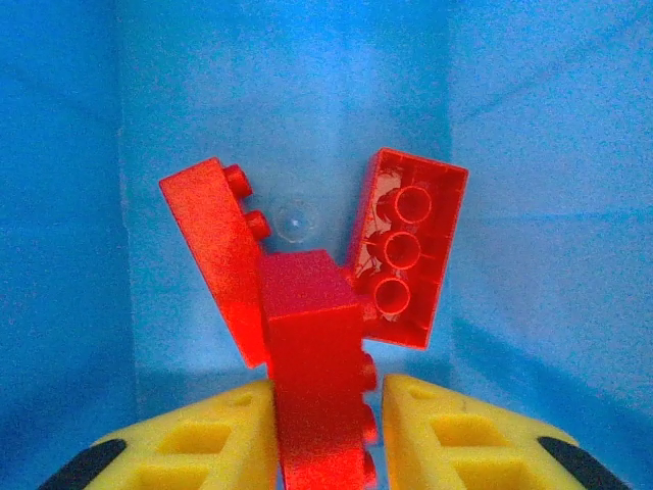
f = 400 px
camera-to-red brick at x=311, y=337 distance	7.7 cm.
camera-to-point x=458, y=15 distance	14.4 cm.
camera-to-point x=563, y=32 distance	9.4 cm.
camera-to-point x=413, y=277 distance	14.5 cm.
camera-to-point x=92, y=356 distance	12.5 cm.
camera-to-point x=298, y=38 distance	15.0 cm.
line length the red brick at x=311, y=337 to point x=298, y=38	12.1 cm.
